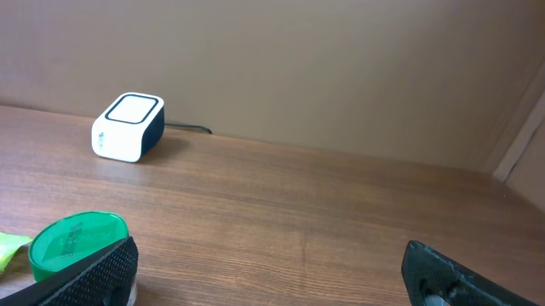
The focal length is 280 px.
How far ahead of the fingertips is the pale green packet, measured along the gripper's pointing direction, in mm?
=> 140
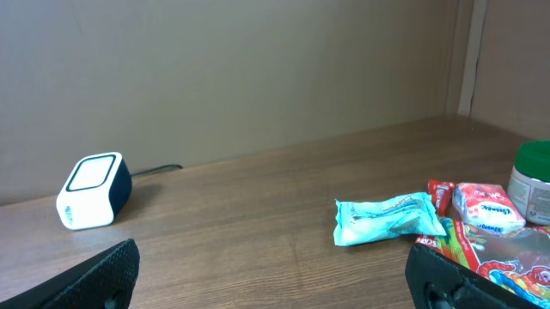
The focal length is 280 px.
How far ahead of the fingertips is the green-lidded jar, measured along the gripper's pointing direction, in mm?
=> 209
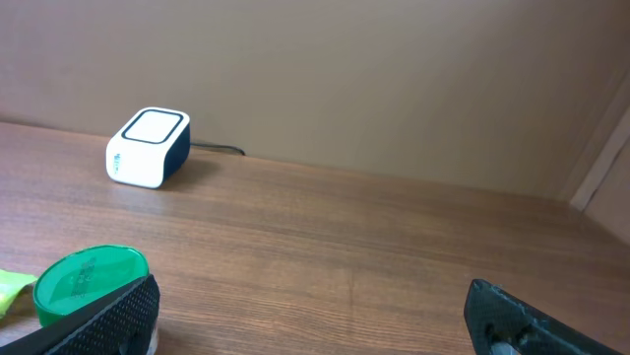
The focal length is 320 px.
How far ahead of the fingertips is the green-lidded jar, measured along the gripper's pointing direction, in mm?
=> 102
